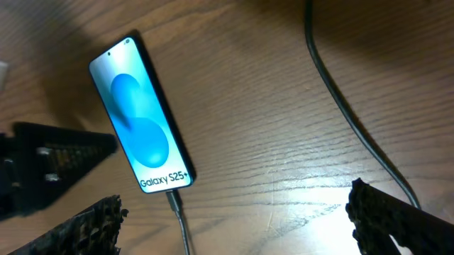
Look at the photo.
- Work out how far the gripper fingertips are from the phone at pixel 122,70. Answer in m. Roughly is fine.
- 0.19 m
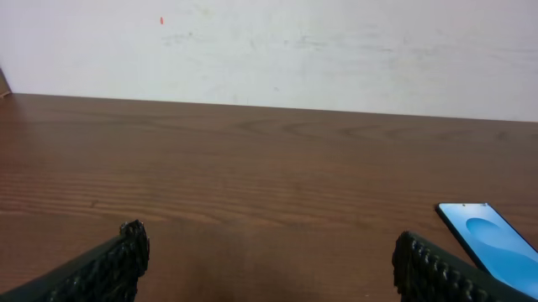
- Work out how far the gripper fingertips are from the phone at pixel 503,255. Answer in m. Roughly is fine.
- 0.33 m
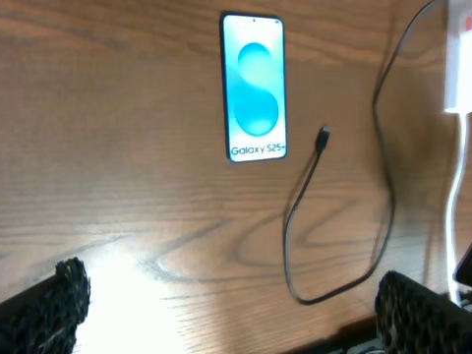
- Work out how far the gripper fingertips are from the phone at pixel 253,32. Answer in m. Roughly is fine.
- 0.32 m
